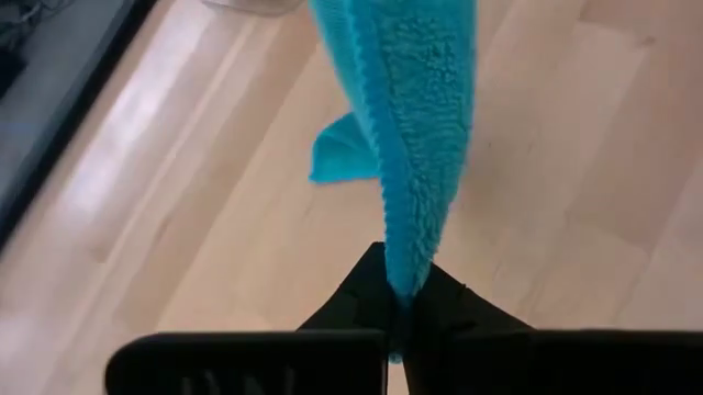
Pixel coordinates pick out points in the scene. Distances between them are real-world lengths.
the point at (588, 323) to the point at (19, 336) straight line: 50.1cm
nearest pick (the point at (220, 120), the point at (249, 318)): The point at (249, 318)
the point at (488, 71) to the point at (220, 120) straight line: 23.9cm
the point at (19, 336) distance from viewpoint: 35.5cm
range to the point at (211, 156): 32.9cm
